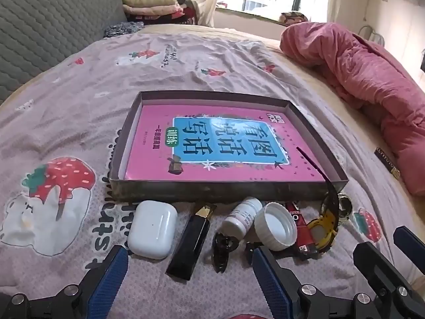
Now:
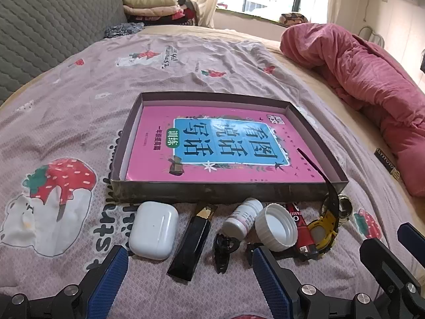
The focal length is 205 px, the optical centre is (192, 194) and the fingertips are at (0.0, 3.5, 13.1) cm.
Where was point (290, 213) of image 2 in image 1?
[289, 212]
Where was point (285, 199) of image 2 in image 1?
[284, 197]
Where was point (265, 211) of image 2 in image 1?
[264, 210]
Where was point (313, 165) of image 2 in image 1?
[313, 164]
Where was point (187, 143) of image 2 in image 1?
[186, 142]
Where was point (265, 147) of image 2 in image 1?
[265, 145]
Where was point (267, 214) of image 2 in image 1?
[266, 213]
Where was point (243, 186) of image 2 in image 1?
[242, 184]
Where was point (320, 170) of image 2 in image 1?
[320, 169]
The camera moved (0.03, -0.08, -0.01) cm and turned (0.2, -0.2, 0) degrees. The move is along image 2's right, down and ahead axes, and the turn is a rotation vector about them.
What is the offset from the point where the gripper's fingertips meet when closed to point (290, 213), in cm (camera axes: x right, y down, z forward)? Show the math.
Match in image 1: (289, 212)
Lens distortion: too large to triangulate
Depth by eye ≈ 21.0 cm
Right of the camera ≈ 11.0 cm
Down from the camera ≈ 2.2 cm
Offset = (right, down, depth) - fingertips = (11.0, 2.2, 21.0) - (0.0, 3.5, 13.1) = (11.0, -1.3, 7.9) cm
Is that point where the fingertips would close? no
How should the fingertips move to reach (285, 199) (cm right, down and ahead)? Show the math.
Match in image 1: (284, 197)
Lens distortion: small
Without the rotation = (284, 197) rotated by (-0.2, 0.2, 0) degrees = (285, 198)
Shift in y = 198 - 199 = -1 px, too small to triangulate
Depth by eye ≈ 23.5 cm
Right of the camera ≈ 11.5 cm
Down from the camera ≈ 0.6 cm
Offset = (right, down, depth) - fingertips = (11.5, 0.6, 23.5) - (0.0, 3.5, 13.1) = (11.5, -2.9, 10.4) cm
Is that point where the fingertips would close? no
